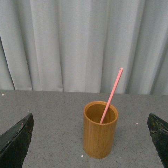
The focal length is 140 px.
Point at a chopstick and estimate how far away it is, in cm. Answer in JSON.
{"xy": [111, 94], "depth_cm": 34.5}
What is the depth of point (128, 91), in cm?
67.8
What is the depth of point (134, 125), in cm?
46.2
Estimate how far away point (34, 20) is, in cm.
46.7
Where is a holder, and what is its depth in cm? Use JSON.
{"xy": [100, 137], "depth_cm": 31.6}
